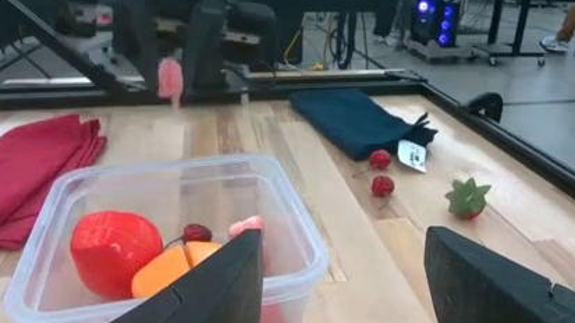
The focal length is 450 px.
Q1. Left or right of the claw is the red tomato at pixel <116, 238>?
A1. For alignment with the red tomato at pixel <116, 238>, the direction of travel is left.

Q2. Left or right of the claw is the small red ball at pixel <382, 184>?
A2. For alignment with the small red ball at pixel <382, 184>, the direction of travel is right.

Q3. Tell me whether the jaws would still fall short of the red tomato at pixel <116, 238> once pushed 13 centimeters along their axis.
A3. yes

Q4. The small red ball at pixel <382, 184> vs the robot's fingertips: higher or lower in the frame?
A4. The small red ball at pixel <382, 184> is higher in the frame.

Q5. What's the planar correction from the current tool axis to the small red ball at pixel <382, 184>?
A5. The sideways and vertical offset from the gripper's axis to the small red ball at pixel <382, 184> is 70 millimeters to the right and 124 millimeters down.

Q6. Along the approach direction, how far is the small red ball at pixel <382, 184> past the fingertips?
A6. The forward offset of the small red ball at pixel <382, 184> from the gripper's fingertips along the gripper's pointing direction is 330 millimeters.

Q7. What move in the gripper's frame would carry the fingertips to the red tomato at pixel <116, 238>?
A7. In the end effector's own frame, reaching the red tomato at pixel <116, 238> takes a move of 133 millimeters to the left, 93 millimeters down and 165 millimeters forward.

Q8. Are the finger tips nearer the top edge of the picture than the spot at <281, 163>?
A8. No.

